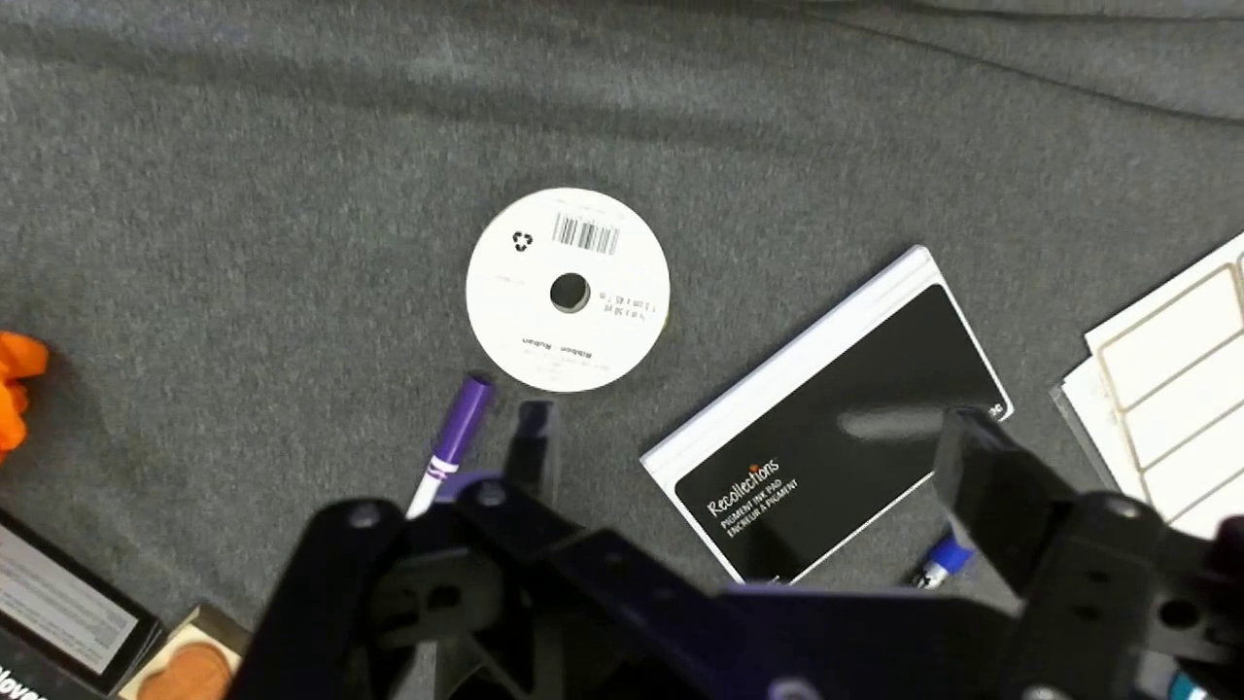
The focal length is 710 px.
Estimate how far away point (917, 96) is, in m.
0.385
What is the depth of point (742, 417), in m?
0.399
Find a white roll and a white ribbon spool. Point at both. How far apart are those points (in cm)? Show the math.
White roll: at (535, 303), depth ≈ 35.1 cm
White ribbon spool: at (569, 332), depth ≈ 35.8 cm
Gap across the image ≈ 2.1 cm
Depth gap = 35.8 - 35.1 = 0.7 cm
Straight-line distance = √(gap across the image² + depth gap²) = √(2.1² + 0.7²) = 2.2 cm
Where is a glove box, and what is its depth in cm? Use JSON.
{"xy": [58, 622], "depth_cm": 33.3}
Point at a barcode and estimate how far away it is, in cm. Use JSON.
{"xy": [584, 234], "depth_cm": 34.6}
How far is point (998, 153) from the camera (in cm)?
40.4
